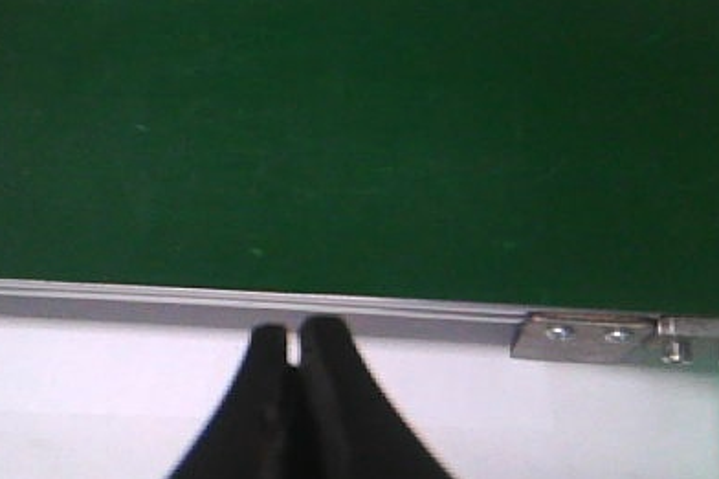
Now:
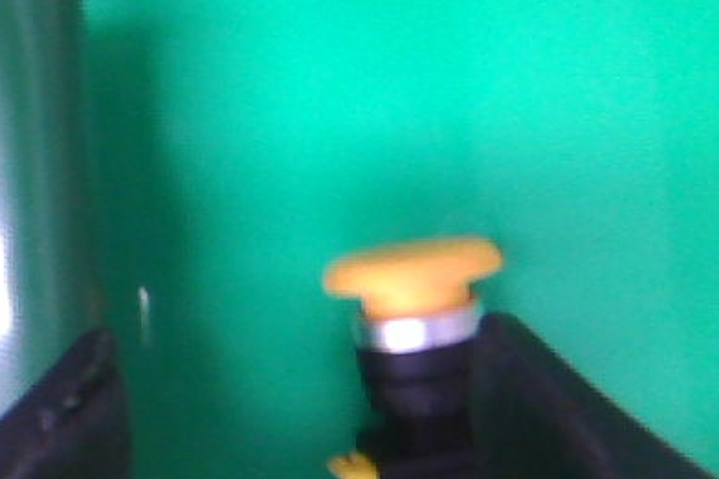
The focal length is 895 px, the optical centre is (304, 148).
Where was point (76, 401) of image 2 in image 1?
on the gripper
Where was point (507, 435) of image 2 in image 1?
on the gripper
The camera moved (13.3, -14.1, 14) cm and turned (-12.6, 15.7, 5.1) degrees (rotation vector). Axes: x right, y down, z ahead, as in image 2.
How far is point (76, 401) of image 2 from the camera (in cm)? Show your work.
Same point in image 1: it moves with the camera, so can't triangulate
Estimated depth ≈ 9.3 cm
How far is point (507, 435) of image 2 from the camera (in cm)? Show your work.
Same point in image 1: it moves with the camera, so can't triangulate
Estimated depth ≈ 10.0 cm
